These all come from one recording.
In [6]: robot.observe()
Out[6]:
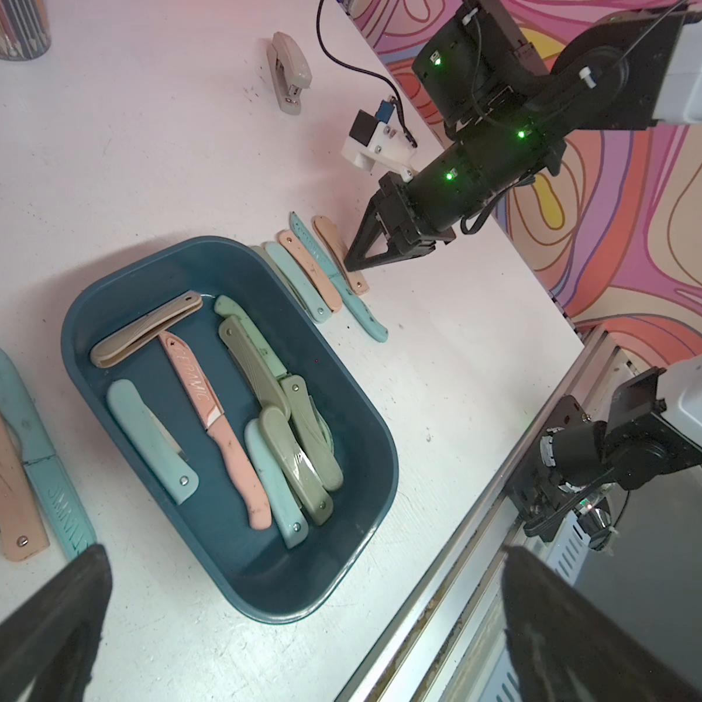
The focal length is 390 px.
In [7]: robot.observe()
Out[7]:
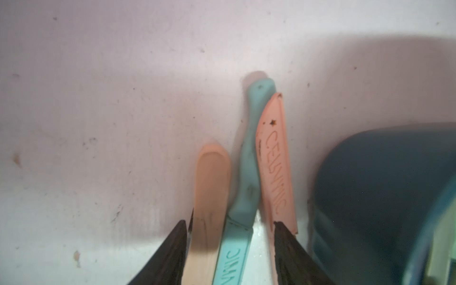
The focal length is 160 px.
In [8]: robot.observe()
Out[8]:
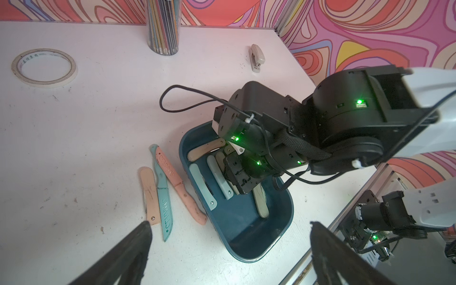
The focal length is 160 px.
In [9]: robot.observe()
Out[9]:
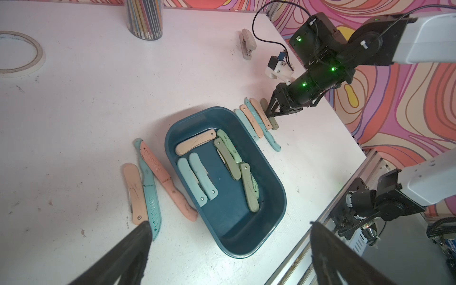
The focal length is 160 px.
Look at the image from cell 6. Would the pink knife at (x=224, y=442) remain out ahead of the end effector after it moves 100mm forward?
Yes.
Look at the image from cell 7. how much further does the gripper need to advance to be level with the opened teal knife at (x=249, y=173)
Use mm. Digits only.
17
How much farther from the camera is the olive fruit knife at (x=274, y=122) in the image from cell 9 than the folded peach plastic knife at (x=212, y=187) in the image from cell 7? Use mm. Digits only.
356
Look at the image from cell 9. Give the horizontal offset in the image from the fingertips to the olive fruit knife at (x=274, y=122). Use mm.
131 right
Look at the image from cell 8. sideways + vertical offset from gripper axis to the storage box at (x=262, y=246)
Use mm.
58 right, 185 down
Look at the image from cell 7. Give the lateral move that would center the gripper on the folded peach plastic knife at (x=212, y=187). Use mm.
10 left
